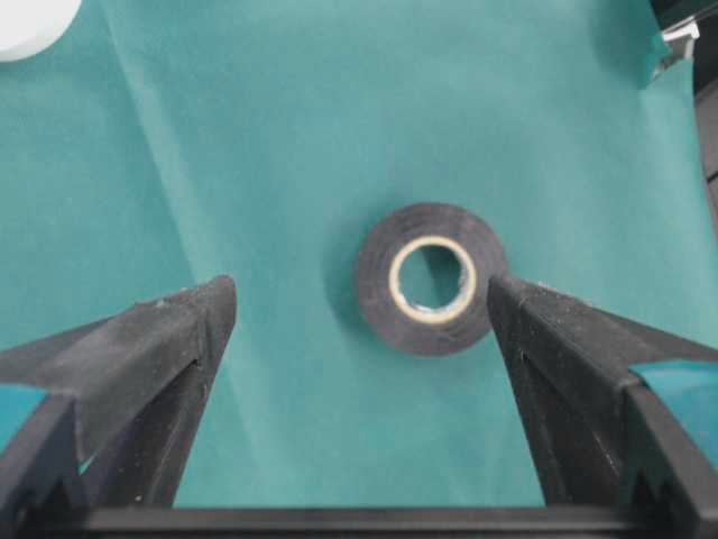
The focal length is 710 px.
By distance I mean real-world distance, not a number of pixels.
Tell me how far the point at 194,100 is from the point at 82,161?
5.7cm

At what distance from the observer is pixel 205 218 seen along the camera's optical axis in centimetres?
31.9

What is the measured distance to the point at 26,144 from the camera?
12.40 inches

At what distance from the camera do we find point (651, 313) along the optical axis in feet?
1.067

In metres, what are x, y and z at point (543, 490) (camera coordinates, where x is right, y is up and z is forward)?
(0.035, -0.041, 0.129)

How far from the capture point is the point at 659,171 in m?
0.320

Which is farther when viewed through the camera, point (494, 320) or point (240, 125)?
point (240, 125)

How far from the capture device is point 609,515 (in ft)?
0.277

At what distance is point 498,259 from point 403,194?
5.2cm

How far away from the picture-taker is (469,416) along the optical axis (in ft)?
1.078

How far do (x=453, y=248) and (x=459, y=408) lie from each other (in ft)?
0.252

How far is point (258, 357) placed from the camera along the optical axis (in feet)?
1.065

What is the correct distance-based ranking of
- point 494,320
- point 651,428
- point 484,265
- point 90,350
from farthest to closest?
point 484,265
point 494,320
point 90,350
point 651,428

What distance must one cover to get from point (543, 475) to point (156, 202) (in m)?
0.234

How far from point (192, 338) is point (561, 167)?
227mm

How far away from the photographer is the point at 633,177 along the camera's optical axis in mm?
321

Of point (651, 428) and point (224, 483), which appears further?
point (224, 483)

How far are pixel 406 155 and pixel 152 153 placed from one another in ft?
0.372

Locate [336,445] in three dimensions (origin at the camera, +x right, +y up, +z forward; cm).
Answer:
(-0.6, -8.3, 32.8)

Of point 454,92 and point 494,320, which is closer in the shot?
point 494,320

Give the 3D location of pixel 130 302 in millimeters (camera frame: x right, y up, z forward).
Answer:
(-98, -17, 321)

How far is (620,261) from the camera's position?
0.323m

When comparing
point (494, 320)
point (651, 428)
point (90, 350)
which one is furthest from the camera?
point (494, 320)
